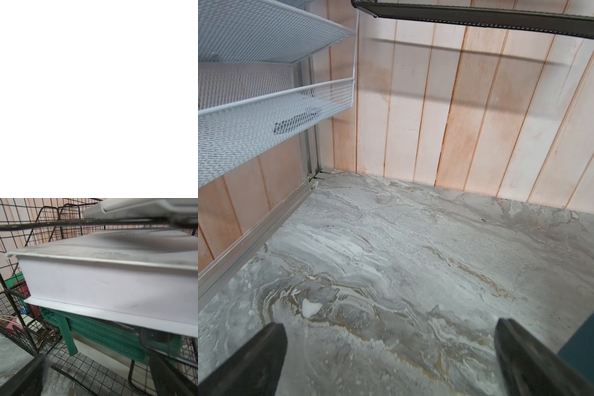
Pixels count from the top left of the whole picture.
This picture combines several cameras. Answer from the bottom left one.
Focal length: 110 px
Q: Is the gripper more to the left than the white box at (136, 294) is? Reply YES or NO.
A: YES
Q: camera to the white box at (136, 294) distance pls
No need to be exact.
A: 76 mm
Q: Find the gripper-frame vertical offset from the pointing axis to the white box at (136, 294). No need to be exact.
A: Up: 54 mm
